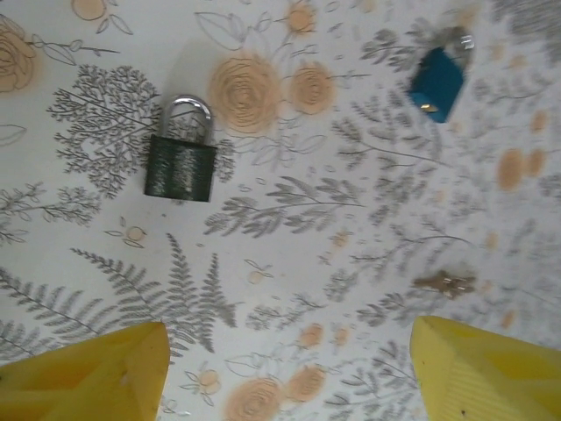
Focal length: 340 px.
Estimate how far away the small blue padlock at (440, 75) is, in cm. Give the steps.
Actual size ≈ 6.4 cm
Endpoints: (424, 111), (463, 28)
Size in pixels = √((463 − 424)² + (111 − 28)²) = 92 px
Depth = focal length × actual size ÷ size in pixels = 340 × 6.4 ÷ 92 = 23.7 cm
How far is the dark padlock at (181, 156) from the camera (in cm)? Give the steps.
Actual size ≈ 5.2 cm
Endpoints: (176, 199), (190, 95)
Size in pixels = √((190 − 176)² + (199 − 95)²) = 105 px
Depth = focal length × actual size ÷ size in pixels = 340 × 5.2 ÷ 105 = 16.8 cm
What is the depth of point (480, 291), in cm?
32.4
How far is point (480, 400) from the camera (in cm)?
6.2
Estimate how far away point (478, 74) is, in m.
0.264
